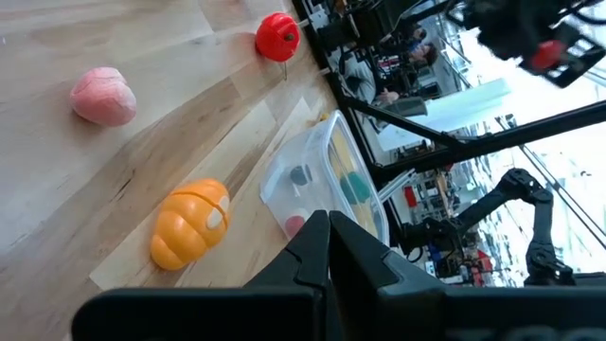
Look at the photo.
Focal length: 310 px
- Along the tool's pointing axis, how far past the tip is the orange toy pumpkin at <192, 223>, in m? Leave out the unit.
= 0.069
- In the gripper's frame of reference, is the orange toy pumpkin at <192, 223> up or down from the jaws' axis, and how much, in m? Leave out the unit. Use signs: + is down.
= 0.037
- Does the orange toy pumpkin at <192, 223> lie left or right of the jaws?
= left
